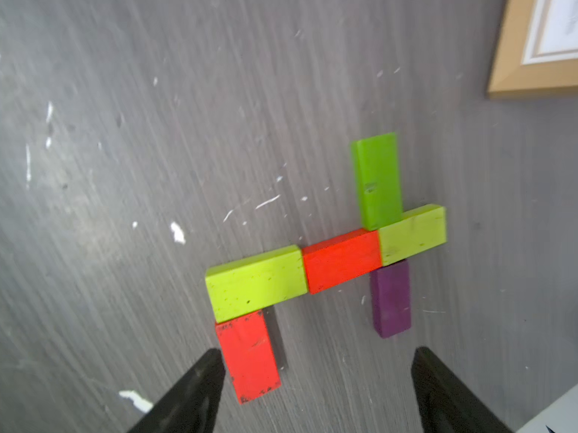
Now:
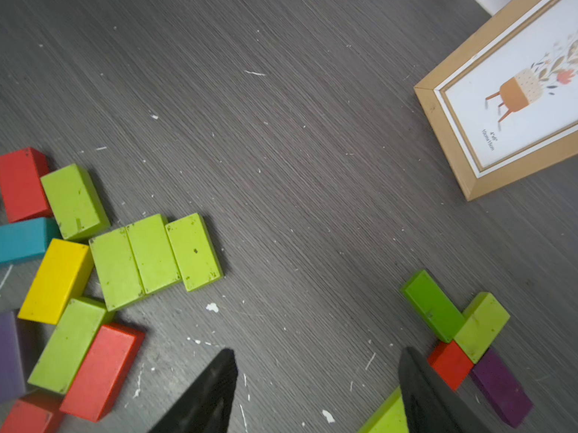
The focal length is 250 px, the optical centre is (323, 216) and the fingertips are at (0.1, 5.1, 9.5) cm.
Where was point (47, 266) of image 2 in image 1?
out of view
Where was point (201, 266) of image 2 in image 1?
out of view
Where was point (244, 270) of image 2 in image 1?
out of view
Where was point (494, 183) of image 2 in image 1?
[537, 80]
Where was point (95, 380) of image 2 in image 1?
out of view
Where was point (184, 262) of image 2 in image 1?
out of view
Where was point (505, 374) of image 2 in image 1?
[404, 290]
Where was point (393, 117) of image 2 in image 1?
out of view
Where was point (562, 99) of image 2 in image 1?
out of view
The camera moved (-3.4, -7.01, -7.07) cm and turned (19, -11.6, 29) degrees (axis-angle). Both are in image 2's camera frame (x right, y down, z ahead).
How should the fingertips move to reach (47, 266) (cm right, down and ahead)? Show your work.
In image 1: out of view, so can't triangulate
Estimated depth ≈ 20.3 cm
Right of the camera ≈ -22.5 cm
Down from the camera ≈ 3.8 cm
From the fingertips = (right, down, depth) − fingertips = (-22.5, 3.8, 20.3) − (0.1, 5.1, 9.5) = (-22.6, -1.3, 10.8) cm
Is that point where the fingertips would close? no
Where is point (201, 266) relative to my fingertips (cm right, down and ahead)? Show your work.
In image 1: out of view, so can't triangulate
Estimated depth ≈ 21.6 cm
Right of the camera ≈ -10.6 cm
Down from the camera ≈ 4.0 cm
From the fingertips = (right, down, depth) − fingertips = (-10.6, 4.0, 21.6) − (0.1, 5.1, 9.5) = (-10.7, -1.1, 12.1) cm
Is that point where the fingertips would close? no
